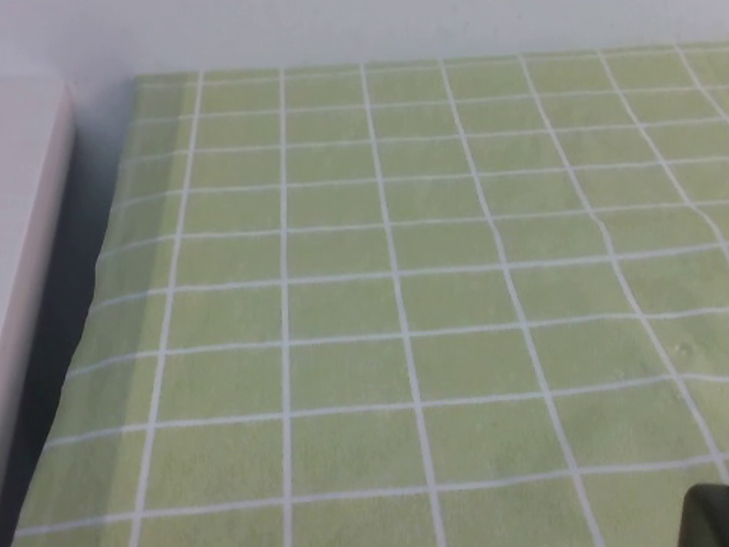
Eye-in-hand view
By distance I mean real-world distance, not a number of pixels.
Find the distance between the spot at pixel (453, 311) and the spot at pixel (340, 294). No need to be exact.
I get 2 inches.
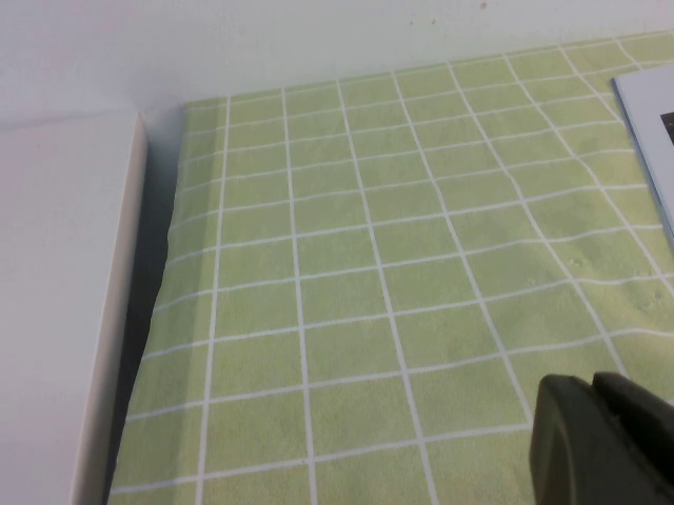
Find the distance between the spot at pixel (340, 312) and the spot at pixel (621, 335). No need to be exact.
I get 6 inches.
